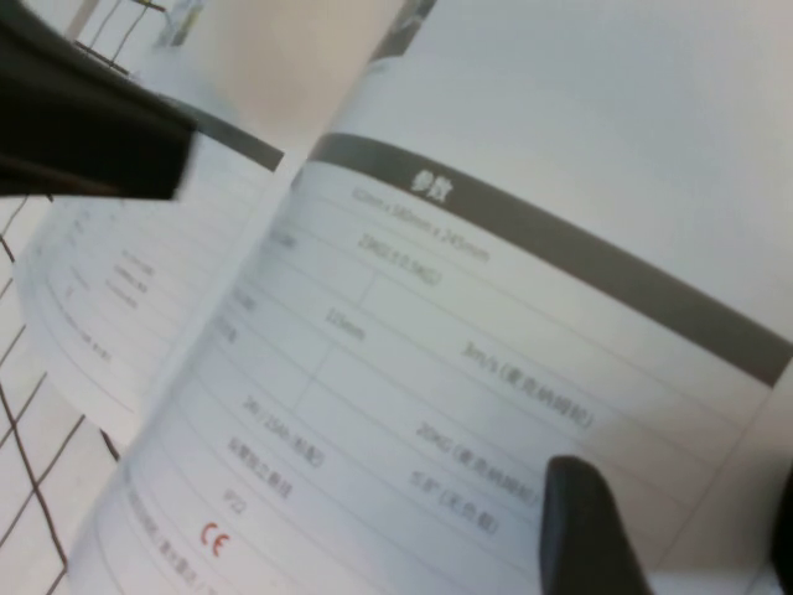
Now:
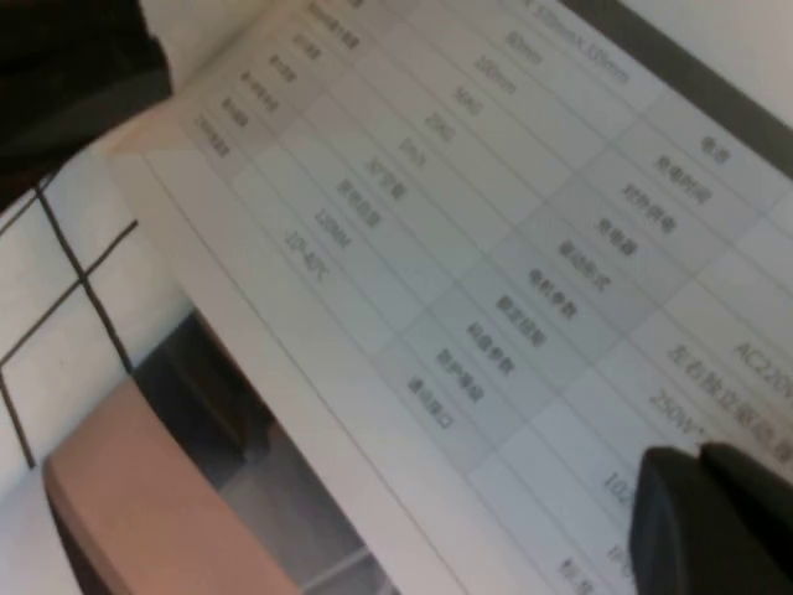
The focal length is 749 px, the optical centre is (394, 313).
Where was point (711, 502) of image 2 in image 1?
on the gripper
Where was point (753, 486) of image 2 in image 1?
on the gripper
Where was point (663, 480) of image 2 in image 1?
on the gripper
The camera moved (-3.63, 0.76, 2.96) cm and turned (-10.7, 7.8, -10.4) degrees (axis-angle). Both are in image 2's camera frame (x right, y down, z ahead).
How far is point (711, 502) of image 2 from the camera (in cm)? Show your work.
Match in image 1: it moves with the camera, so can't triangulate
Depth ≈ 10.0 cm
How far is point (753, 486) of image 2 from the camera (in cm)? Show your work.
Match in image 1: it moves with the camera, so can't triangulate
Depth ≈ 10.4 cm
